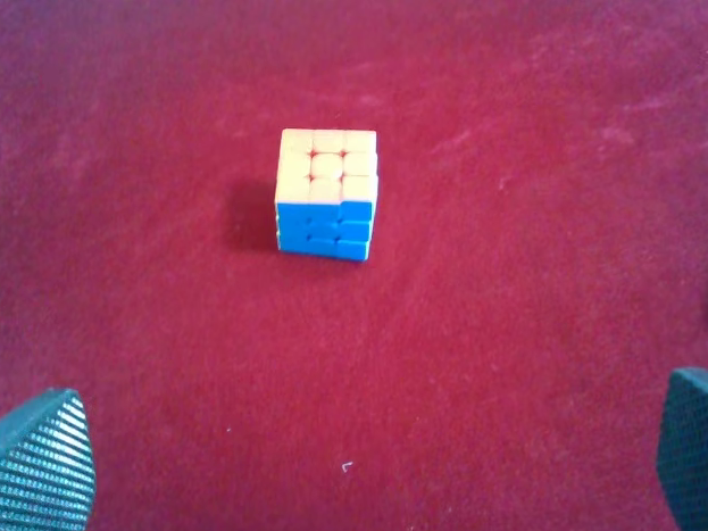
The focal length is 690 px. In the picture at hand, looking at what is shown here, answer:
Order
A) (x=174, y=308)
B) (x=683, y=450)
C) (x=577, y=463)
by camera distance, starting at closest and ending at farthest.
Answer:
(x=683, y=450) < (x=577, y=463) < (x=174, y=308)

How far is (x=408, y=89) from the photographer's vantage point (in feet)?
1.708

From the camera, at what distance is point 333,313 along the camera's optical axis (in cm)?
41.4

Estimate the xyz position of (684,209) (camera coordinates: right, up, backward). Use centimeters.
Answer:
(21.6, 3.6, -45.8)

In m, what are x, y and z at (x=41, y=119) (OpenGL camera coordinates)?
(-0.223, 0.104, -0.501)

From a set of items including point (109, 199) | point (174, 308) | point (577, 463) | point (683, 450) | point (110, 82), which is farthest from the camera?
point (110, 82)

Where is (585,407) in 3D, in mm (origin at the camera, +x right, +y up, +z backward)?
(127, -78, -381)

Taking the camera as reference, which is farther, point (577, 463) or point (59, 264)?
point (59, 264)

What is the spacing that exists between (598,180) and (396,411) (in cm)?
21.8

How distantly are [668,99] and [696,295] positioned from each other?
6.71 inches

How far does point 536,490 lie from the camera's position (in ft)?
1.170

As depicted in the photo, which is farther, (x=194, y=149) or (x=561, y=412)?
(x=194, y=149)

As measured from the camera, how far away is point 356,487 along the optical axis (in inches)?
14.08

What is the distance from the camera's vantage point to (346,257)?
0.433 meters

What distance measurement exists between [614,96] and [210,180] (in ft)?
0.986

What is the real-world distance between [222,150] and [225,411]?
19.3 cm

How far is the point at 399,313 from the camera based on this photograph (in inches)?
16.31

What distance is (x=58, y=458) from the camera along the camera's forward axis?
107mm

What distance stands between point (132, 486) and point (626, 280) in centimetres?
30.7

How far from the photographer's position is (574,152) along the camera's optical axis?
486 millimetres

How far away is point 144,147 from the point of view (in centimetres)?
48.7

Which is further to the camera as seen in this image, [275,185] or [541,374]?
[275,185]

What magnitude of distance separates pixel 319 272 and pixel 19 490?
33.6cm
